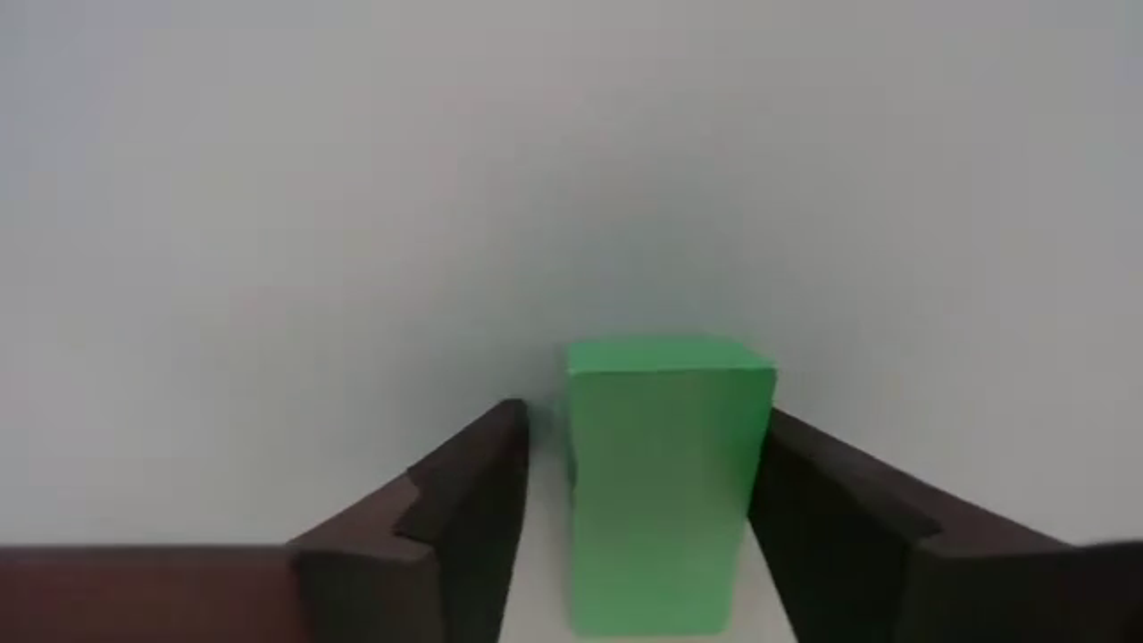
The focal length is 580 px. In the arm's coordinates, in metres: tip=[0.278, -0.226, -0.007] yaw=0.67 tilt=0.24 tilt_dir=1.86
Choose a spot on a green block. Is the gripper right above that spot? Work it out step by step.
Green block: pixel (668, 393)
Going straight down, the gripper lands at: (629, 427)
Error right in the picture ~ 0.002 m
Error up in the picture ~ 0.012 m
Picture right, in the arm's axes = (cos(yaw), sin(yaw)) = (cos(0.67), sin(0.67)) = (0.784, 0.621)
Picture up, in the arm's axes = (-sin(yaw), cos(yaw)) = (-0.621, 0.784)
Move = error right * picture right + error up * picture up = 0.002 * (0.784, 0.621) + 0.012 * (-0.621, 0.784) = (-0.006, 0.011) m
Goal = tip + move = (0.278, -0.226) + (-0.006, 0.011) = (0.272, -0.215) m
Length of the move = sqrt((-0.006)**2 + 0.011**2) = 0.013 m
Lined up (within 0.02 m)? 0.013 < 0.02, so yes
